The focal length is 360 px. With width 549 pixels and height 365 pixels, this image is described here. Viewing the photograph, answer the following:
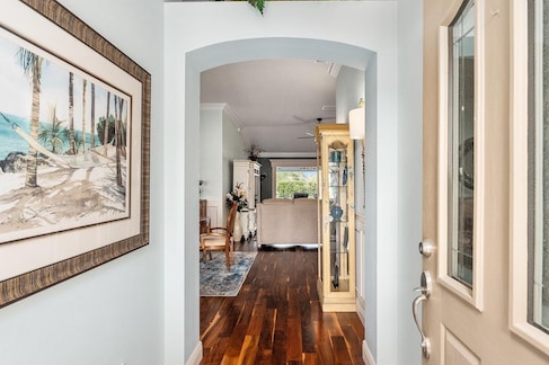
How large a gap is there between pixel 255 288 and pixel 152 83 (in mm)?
2859

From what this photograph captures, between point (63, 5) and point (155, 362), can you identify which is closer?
point (63, 5)

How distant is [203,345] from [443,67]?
2.52m

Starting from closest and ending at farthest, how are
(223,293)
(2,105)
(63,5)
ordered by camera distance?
(2,105)
(63,5)
(223,293)

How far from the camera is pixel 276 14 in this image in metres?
2.16

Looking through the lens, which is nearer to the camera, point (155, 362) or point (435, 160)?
point (435, 160)

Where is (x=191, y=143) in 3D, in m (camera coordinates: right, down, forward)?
(-0.52, -0.24, 2.31)

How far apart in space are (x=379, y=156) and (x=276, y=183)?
916 cm

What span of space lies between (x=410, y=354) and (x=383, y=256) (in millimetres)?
531

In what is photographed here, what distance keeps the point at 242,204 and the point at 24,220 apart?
6.89m

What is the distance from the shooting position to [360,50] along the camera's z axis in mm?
2175

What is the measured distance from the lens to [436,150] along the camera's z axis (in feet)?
3.65

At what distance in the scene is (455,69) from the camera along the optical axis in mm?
1063

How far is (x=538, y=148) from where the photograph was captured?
0.74 meters

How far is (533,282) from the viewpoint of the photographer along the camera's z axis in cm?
73

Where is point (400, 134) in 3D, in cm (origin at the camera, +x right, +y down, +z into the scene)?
(71, -27, 203)

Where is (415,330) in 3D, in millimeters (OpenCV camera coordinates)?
(705, 739, 1777)

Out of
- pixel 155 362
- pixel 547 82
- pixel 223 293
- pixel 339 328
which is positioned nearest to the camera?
pixel 547 82

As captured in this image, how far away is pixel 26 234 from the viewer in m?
1.06

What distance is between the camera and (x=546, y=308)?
2.34ft

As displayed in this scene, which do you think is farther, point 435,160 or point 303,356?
point 303,356

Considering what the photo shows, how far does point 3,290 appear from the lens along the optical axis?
98 cm

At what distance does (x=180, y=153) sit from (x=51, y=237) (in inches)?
42.4
